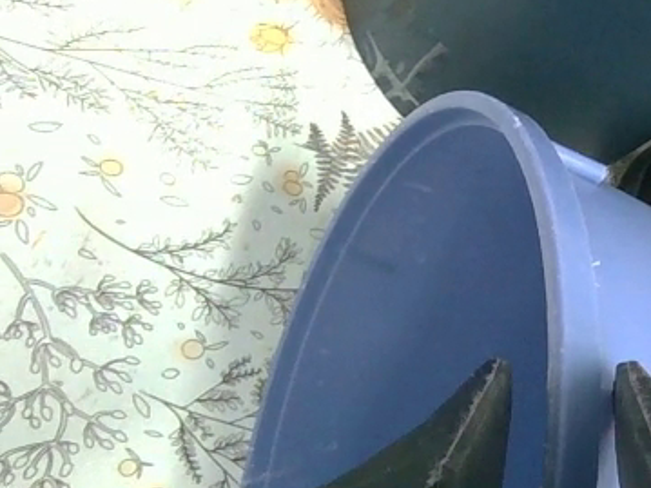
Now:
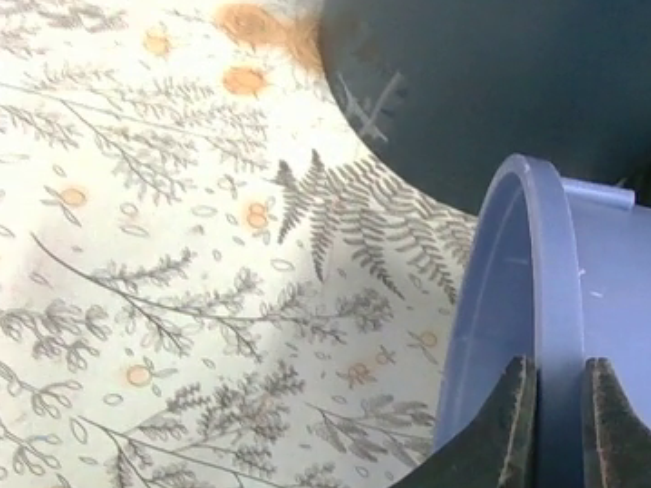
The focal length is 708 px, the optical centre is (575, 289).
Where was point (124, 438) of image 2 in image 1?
[184, 411]
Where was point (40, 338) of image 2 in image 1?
[95, 314]
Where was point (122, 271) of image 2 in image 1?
[166, 244]
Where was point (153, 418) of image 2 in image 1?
[210, 390]
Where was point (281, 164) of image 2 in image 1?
[312, 127]
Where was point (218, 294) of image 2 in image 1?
[261, 265]
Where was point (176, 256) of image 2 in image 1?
[218, 227]
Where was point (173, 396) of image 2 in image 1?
[226, 368]
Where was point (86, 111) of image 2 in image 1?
[113, 73]
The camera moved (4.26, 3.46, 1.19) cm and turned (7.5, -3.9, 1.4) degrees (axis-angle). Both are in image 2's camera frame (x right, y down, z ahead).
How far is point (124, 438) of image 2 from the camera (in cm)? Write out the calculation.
In image 1: (184, 411)
Lens distortion: too large to triangulate
Depth by eye ≈ 29.6 cm
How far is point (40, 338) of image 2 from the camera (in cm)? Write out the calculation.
In image 1: (95, 314)
Lens distortion: too large to triangulate
Depth by eye ≈ 29.4 cm
